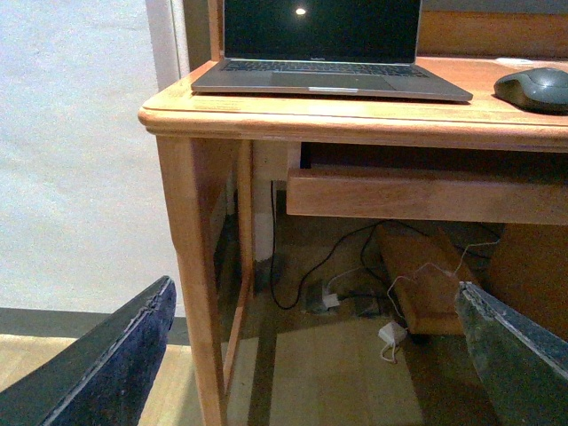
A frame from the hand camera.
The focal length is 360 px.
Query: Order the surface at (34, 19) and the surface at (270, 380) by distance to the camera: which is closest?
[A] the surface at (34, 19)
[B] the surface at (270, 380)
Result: A
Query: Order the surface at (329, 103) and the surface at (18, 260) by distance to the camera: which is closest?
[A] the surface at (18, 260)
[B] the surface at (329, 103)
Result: B
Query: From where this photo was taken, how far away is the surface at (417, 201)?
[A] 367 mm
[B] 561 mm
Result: A
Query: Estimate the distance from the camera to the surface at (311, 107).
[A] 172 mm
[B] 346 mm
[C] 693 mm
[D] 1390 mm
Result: B
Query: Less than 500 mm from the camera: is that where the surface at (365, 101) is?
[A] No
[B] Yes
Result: B
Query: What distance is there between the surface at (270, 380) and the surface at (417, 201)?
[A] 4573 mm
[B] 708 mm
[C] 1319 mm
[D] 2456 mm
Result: B
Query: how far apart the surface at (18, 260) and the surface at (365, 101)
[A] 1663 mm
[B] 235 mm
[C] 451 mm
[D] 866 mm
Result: D
